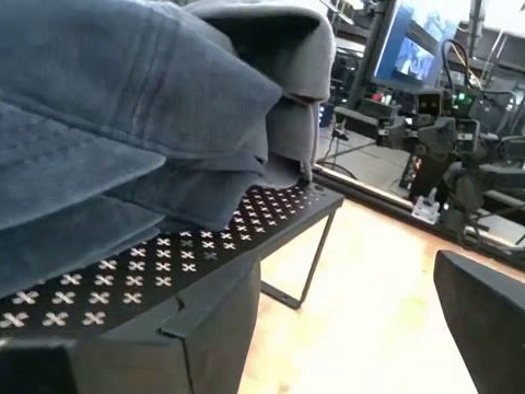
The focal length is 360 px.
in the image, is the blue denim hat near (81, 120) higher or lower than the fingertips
Higher.
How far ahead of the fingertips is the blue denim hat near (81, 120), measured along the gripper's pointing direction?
Roughly 25 millimeters.
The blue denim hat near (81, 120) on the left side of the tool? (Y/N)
Y.
